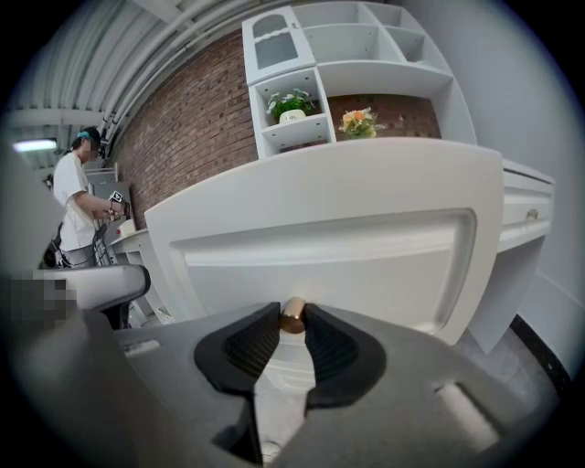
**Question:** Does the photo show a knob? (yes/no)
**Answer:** yes

